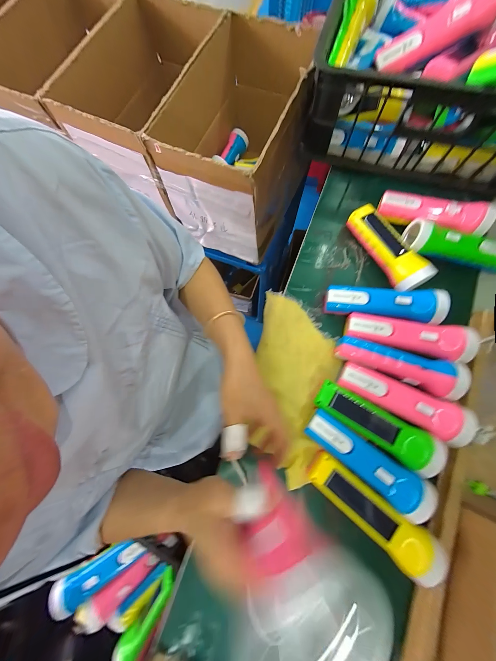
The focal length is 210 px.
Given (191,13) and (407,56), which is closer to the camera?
(407,56)

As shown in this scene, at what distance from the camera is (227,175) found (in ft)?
1.133

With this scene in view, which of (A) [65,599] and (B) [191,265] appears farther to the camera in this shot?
(A) [65,599]

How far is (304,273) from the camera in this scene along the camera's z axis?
1.256 feet

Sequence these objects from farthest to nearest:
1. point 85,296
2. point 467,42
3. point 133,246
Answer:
point 467,42 > point 133,246 > point 85,296

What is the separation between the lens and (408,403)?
0.289 metres

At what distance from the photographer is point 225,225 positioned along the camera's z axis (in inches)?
18.36

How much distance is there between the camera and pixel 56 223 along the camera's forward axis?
0.141 m

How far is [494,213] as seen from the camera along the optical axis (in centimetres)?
32.3

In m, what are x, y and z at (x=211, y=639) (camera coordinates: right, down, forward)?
(-0.048, 0.399, 0.276)

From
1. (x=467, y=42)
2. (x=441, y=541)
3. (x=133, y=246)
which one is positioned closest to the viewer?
(x=133, y=246)

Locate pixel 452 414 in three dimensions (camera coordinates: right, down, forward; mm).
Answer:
(265, 109, 277)

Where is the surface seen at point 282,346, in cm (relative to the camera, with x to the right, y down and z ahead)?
(5.8, 2.6, 35.3)

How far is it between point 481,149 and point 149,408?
24.19 inches

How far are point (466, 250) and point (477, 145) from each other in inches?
6.32

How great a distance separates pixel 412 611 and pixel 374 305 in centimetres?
40.4

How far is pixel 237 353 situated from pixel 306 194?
48.27 inches

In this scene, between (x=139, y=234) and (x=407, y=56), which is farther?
(x=407, y=56)

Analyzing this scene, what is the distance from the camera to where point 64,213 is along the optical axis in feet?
0.475

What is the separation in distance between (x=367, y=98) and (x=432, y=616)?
29.49 inches

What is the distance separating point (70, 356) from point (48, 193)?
10.6cm

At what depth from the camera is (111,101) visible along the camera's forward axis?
2.060ft

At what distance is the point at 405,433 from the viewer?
279 millimetres
